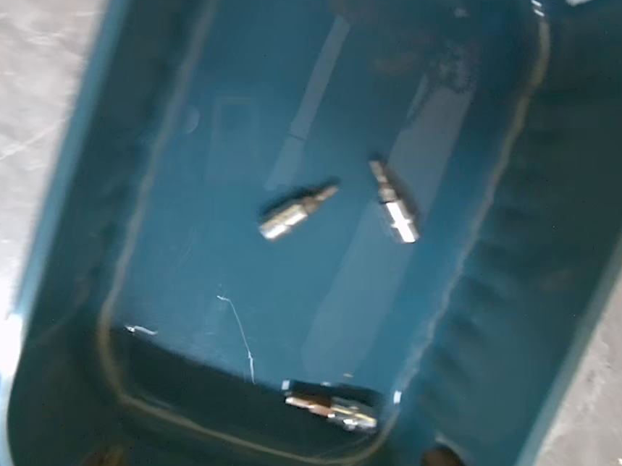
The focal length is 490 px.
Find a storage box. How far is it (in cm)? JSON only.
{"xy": [607, 119], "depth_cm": 16.6}
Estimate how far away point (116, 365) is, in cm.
20.8
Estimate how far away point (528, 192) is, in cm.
18.8
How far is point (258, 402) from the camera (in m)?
0.216
